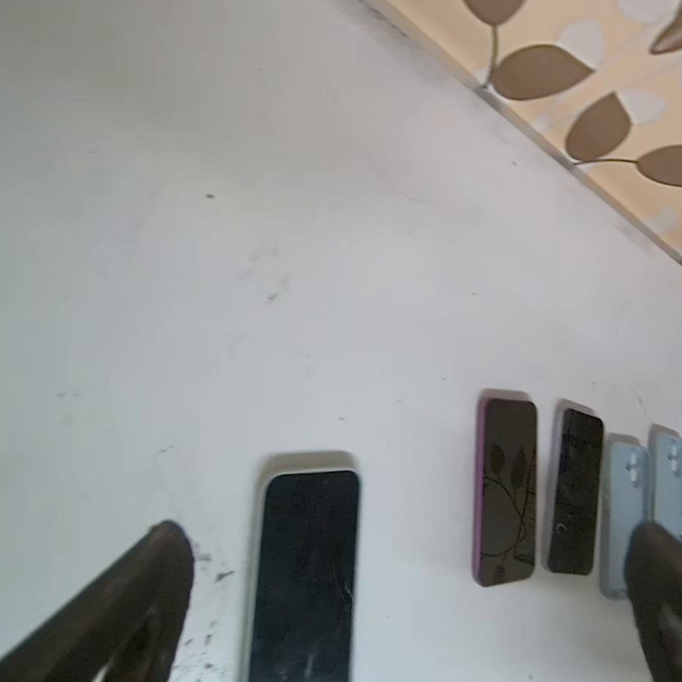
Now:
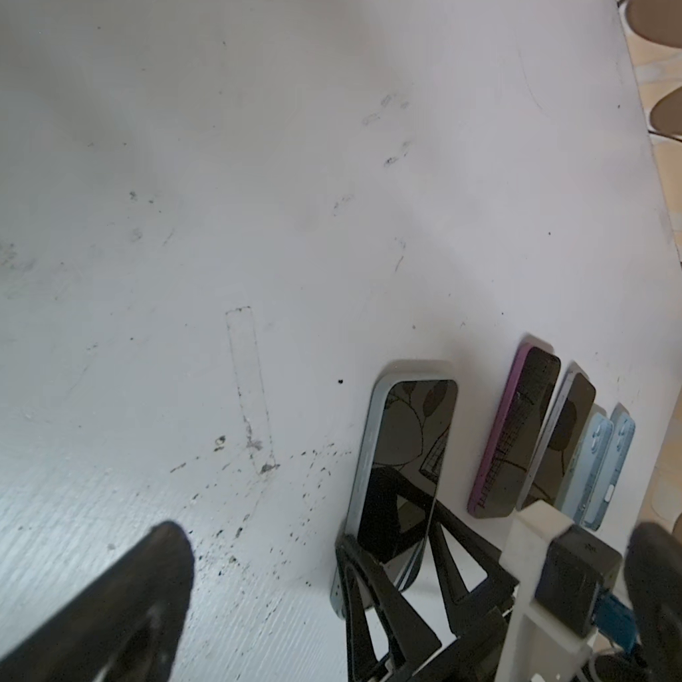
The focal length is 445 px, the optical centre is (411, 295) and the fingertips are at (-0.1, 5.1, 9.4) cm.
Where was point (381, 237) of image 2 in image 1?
[282, 355]
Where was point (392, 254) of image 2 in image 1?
[297, 364]
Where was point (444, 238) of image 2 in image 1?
[349, 336]
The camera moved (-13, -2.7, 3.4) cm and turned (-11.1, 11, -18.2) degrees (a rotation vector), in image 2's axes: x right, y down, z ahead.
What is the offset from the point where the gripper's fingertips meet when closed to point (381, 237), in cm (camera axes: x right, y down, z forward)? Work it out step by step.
Same point in image 1: (282, 355)
Lens distortion: small
Corrected for the turn = (282, 355) rotated by (11.1, -11, 18.2) degrees = (184, 210)
Disparity in x = 184 - 381 = -197 px
Pixels from centre = 184 - 411 = -227 px
Depth = (focal length * move right - pixels from centre * move ahead) / disparity = (445 * (-13) - (-227) * 3.4) / (-197) = (-5785 - (-771.8)) / (-197) = -5013.2 / (-197) = 25.4 cm
Right of the camera ≈ -1.7 cm
Down from the camera ≈ -3.1 cm
Offset = (right, down, depth) - fingertips = (-1.7, -3.1, 25.4) - (-0.1, 5.1, 9.4) = (-1.6, -8.2, 16.0) cm
Between the fingers? no
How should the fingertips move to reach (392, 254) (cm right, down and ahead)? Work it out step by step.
Same point in image 1: (297, 364)
Lens distortion: small
Corrected for the turn = (297, 364) rotated by (11.1, -11, 18.2) degrees = (198, 224)
Disparity in x = 198 - 392 = -194 px
Pixels from centre = 198 - 411 = -213 px
Depth = (focal length * move right - pixels from centre * move ahead) / disparity = (445 * (-13) - (-213) * 3.4) / (-194) = (-5785 - (-724.2)) / (-194) = -5060.8 / (-194) = 26.1 cm
Right of the camera ≈ -1.1 cm
Down from the camera ≈ -2.2 cm
Offset = (right, down, depth) - fingertips = (-1.1, -2.2, 26.1) - (-0.1, 5.1, 9.4) = (-1.0, -7.3, 16.7) cm
Between the fingers? no
